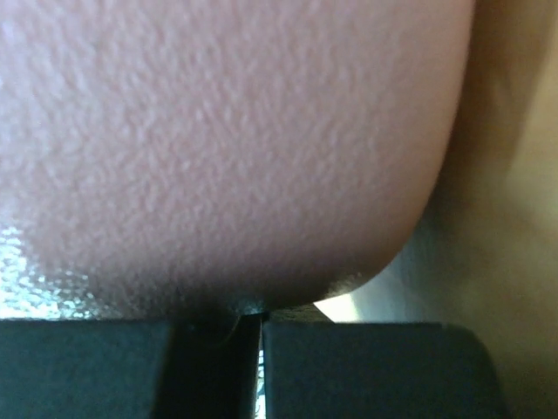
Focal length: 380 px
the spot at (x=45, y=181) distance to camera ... 2.3 inches.
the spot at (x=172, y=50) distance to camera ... 2.0 inches.
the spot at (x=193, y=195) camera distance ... 2.5 inches.
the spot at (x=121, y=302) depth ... 3.0 inches.
